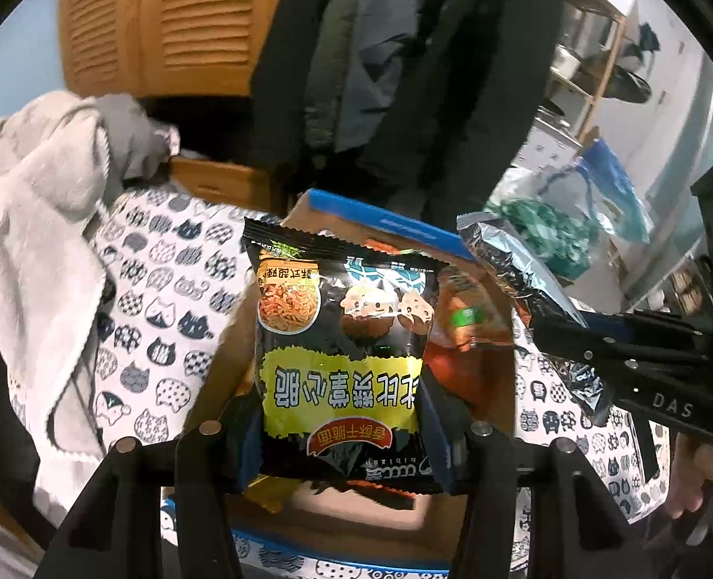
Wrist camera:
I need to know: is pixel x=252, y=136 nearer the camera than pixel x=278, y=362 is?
No
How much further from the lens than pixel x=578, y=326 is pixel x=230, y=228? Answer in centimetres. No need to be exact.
Looks like 25 centimetres.
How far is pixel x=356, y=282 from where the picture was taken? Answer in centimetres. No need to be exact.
Close to 11 centimetres.
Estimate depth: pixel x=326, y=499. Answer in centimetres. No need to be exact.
The camera is 23 centimetres from pixel x=326, y=499.
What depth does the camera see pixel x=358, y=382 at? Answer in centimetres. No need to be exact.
10 centimetres.
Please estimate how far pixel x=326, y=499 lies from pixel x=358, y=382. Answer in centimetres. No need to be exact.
My estimate is 21 centimetres.
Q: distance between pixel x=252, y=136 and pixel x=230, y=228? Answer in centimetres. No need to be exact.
Estimated: 30 centimetres.
